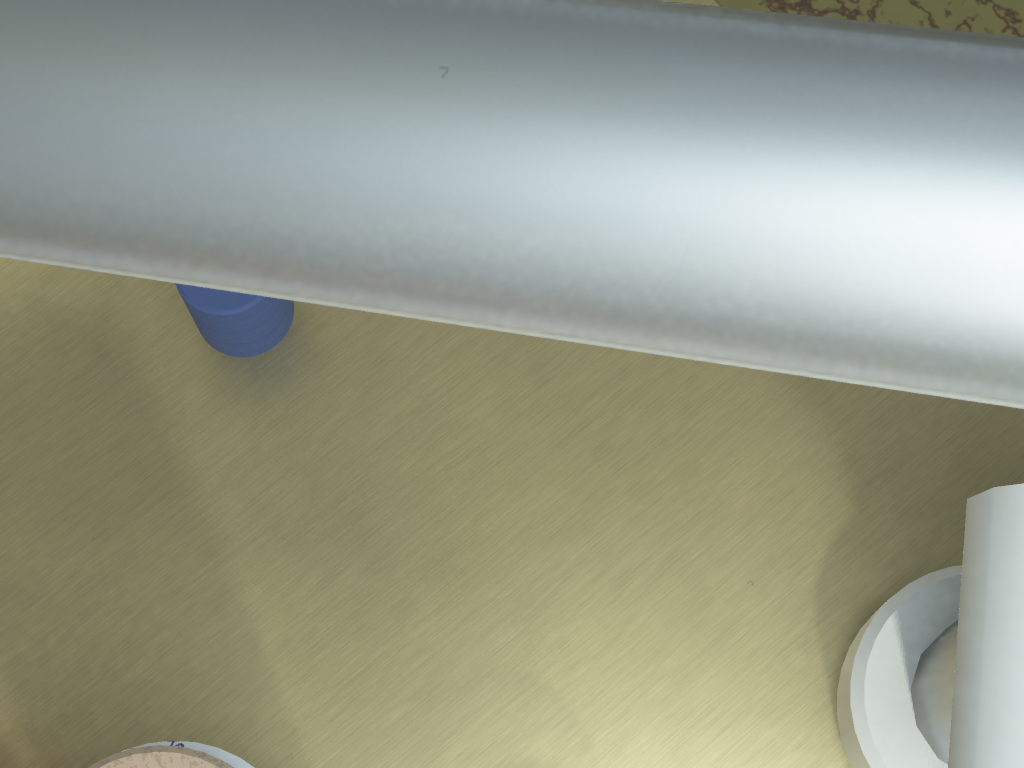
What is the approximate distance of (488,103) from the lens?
0.262m

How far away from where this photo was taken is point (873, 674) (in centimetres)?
59.9

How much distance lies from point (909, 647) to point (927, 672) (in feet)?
0.087

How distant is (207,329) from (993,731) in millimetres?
319

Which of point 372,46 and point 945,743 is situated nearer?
point 372,46

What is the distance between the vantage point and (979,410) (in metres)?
0.664

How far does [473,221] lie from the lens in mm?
265

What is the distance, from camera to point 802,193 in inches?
9.88

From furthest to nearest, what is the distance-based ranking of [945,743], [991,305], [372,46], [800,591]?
[800,591]
[945,743]
[372,46]
[991,305]

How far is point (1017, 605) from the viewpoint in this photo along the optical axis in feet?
1.567

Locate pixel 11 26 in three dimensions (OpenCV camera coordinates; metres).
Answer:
(-0.080, -0.057, 0.282)

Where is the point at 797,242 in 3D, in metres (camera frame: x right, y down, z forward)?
(0.041, -0.020, 0.252)

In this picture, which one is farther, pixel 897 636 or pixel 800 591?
pixel 800 591

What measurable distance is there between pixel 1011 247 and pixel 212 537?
45.1 cm

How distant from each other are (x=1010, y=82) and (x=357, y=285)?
0.342 ft

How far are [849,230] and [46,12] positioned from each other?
0.132 m

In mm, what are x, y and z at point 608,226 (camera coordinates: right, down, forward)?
(14, -23, 259)

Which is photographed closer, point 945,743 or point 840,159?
point 840,159

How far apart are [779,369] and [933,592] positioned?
35.4 cm

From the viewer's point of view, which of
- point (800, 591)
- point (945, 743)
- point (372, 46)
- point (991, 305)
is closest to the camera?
point (991, 305)

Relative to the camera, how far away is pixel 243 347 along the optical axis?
25.98 inches

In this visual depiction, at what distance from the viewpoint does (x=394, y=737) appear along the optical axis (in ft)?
2.061

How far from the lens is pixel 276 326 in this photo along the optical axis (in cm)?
65.8
